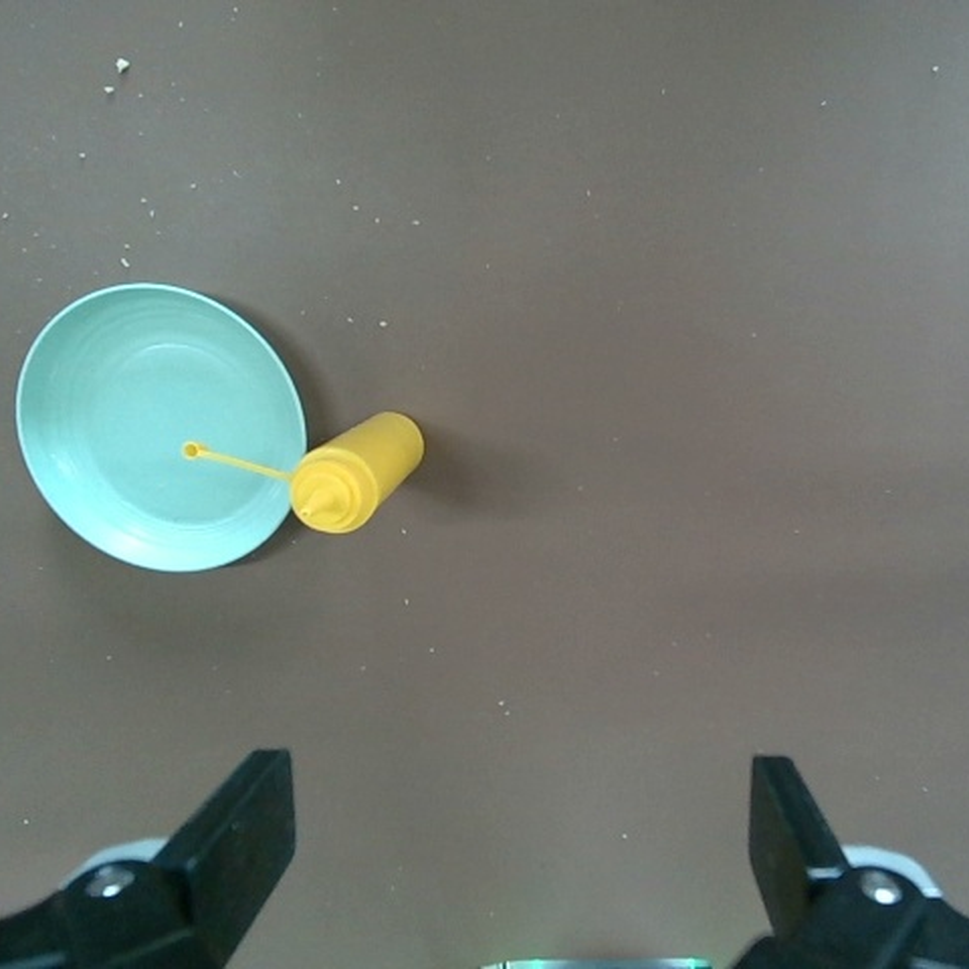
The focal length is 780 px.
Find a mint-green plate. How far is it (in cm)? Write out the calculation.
Position in the image: (146, 368)
Opposite edges: (19, 427), (303, 427)
Size in pixels = 303 - 19 = 284 px
Real size ≈ 19.5 cm
Depth = focal length × real size / size in pixels = 780 × 19.5 / 284 = 53.6 cm
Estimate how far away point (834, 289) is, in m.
0.525
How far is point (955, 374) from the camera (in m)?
0.537
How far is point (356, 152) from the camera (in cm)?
50.9
